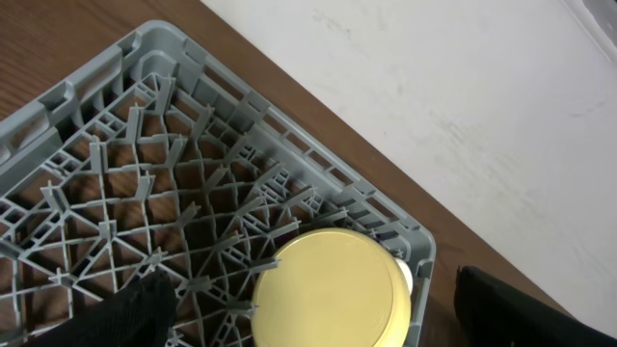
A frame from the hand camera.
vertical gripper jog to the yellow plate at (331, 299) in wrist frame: down by 20 cm
